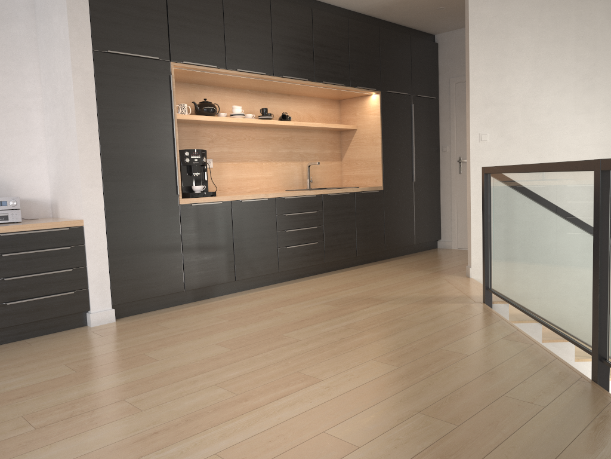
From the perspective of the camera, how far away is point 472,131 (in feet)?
15.6

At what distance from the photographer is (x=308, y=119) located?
5.92m

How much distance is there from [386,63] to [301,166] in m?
1.50

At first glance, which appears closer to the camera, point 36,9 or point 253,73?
point 36,9

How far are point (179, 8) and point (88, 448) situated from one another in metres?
3.29

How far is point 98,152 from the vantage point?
3680mm

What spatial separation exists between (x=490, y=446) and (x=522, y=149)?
349 centimetres

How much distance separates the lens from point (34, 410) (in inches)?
91.7

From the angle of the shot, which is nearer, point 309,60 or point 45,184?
point 45,184

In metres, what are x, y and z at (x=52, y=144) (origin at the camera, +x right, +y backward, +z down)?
(-1.86, -3.90, -0.63)

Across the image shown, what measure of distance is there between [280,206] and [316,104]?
167 cm

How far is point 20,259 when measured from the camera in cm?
336

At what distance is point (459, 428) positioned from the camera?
6.60 feet

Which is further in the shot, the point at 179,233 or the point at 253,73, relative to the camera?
the point at 253,73

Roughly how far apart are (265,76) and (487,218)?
2279mm

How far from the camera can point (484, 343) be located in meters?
2.99

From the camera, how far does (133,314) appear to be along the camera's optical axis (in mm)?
3970

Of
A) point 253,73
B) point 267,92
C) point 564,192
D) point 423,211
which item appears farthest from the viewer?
point 423,211

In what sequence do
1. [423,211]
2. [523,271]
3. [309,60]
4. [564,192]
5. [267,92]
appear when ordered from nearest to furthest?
[564,192]
[523,271]
[309,60]
[267,92]
[423,211]

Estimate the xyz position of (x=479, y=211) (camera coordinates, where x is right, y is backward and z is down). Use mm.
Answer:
(1581, -4810, -160)

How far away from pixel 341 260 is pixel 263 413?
11.3 ft

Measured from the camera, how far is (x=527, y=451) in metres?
1.83

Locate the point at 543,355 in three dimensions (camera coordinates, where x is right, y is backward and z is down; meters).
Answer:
(1.24, -2.77, 0.66)
